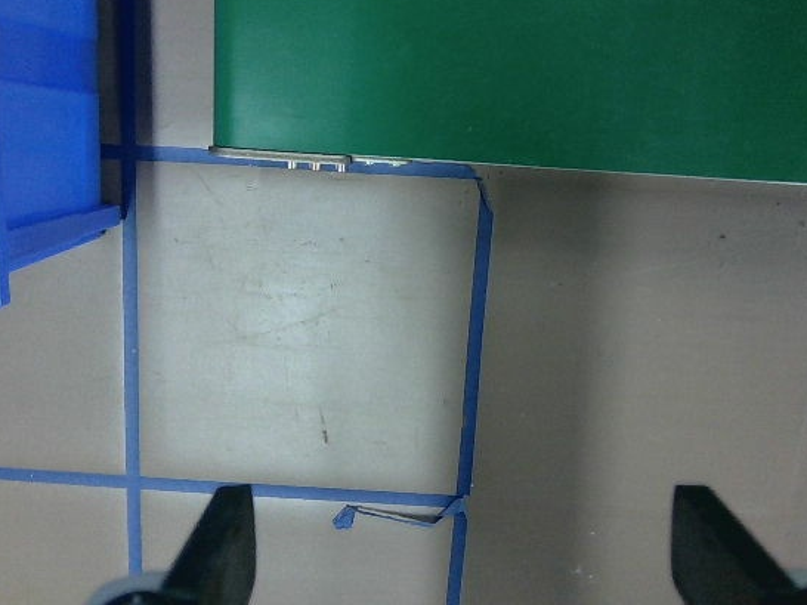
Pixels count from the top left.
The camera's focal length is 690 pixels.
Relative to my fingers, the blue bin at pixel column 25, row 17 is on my left.
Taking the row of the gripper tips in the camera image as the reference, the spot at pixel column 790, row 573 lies below it.
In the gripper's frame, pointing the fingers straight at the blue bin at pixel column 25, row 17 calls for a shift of 21.6 cm left and 15.6 cm up.
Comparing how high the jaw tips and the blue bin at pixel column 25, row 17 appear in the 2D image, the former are lower.
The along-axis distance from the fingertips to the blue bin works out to 21.0 cm.
